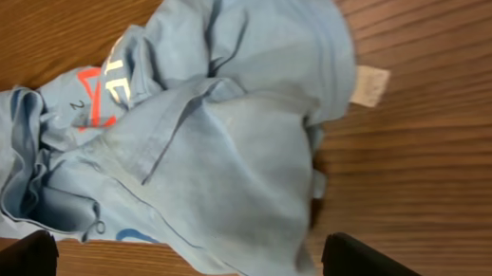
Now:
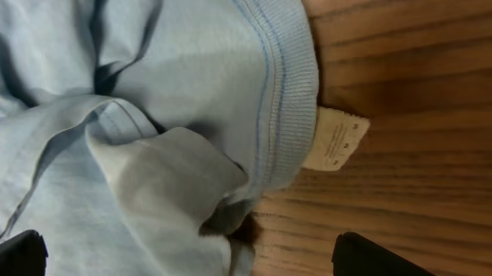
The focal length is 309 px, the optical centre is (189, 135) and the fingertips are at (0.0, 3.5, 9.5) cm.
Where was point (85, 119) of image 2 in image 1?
[206, 91]
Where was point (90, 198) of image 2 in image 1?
[209, 146]
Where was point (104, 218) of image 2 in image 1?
[219, 160]
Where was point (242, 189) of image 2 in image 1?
[316, 114]
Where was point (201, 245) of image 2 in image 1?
[292, 160]
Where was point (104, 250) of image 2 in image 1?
[220, 181]
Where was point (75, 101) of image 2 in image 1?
[199, 81]
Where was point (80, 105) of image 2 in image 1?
[202, 82]
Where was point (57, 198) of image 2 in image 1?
[187, 146]
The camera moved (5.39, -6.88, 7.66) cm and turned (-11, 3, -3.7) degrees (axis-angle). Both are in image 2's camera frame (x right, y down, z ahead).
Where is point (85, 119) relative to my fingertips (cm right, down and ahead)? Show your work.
Same point in image 1: (206, 91)
Lens distortion: small
Without the rotation = (206, 91) rotated by (11, -3, 3.7) degrees = (195, 29)
Disparity in x = 195 - 85 = 110 px
Pixels from centre = 195 - 189 = 6 px
Depth = (focal length * move right - pixels from centre * move ahead) / disparity = (309 * 5.39 - 6 * 7.66) / 110 = (1665.51 - 45.96) / 110 = 1619.55 / 110 = 14.7 cm
Right of the camera = (x - centre x) * depth / focal length = (85 - 189) * 14.7 / 309 = -4.9 cm
Down from the camera = (y - centre y) * depth / focal length = (119 - 135) * 14.7 / 309 = -0.8 cm
Offset = (right, down, depth) - fingertips = (-4.9, -0.8, 14.7) - (0.0, 3.5, 9.5) = (-4.9, -4.3, 5.2) cm
Would the fingertips close on that exact spot? no
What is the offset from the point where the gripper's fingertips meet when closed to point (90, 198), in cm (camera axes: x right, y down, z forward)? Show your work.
Same point in image 1: (209, 146)
Lens distortion: small
Without the rotation = (209, 146) rotated by (11, -3, 3.7) degrees = (194, 87)
Disparity in y = 87 - 198 = -111 px
Pixels from centre = 87 - 135 = -48 px
Depth = (focal length * move down - pixels from centre * move ahead) / disparity = (309 * (-6.88) - (-48) * 7.66) / (-111) = (-2125.92 - (-367.68)) / (-111) = -1758.24 / (-111) = 15.8 cm
Right of the camera = (x - centre x) * depth / focal length = (90 - 189) * 15.8 / 309 = -5.1 cm
Down from the camera = (y - centre y) * depth / focal length = (198 - 135) * 15.8 / 309 = 3.2 cm
Offset = (right, down, depth) - fingertips = (-5.1, 3.2, 15.8) - (0.0, 3.5, 9.5) = (-5.1, -0.3, 6.3) cm
Would the fingertips close on that exact spot? no
